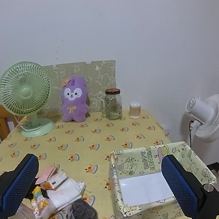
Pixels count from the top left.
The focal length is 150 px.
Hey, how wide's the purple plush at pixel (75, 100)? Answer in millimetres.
127 mm
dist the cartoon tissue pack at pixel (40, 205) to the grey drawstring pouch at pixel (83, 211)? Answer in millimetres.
92 mm
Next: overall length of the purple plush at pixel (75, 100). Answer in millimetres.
223 mm
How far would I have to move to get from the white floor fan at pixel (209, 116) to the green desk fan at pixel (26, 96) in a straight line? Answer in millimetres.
889 mm
